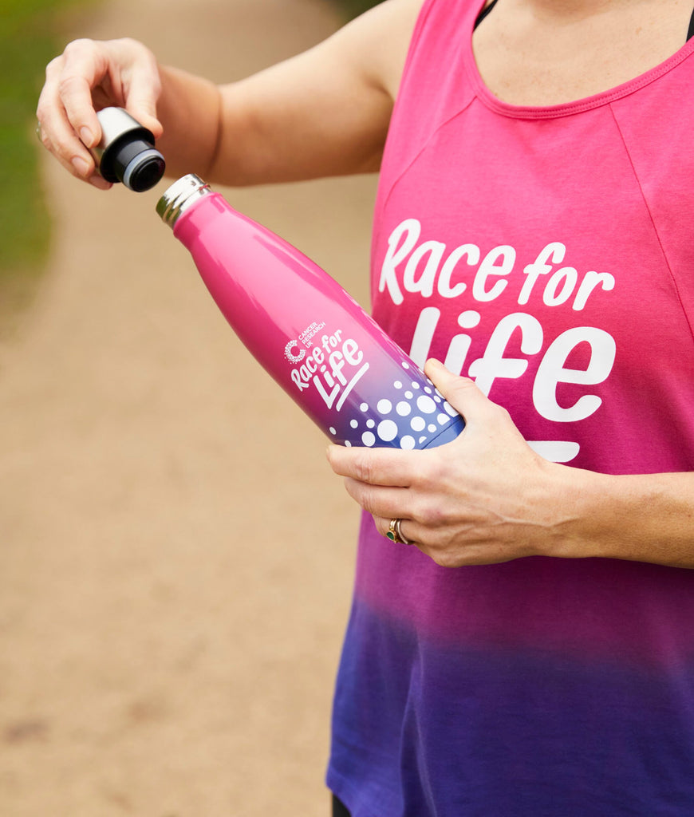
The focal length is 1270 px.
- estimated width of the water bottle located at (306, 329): 6.8 centimeters
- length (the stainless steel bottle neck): 3.4 centimeters
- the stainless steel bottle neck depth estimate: 79.1 centimeters
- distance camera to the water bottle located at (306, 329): 76.6 centimeters
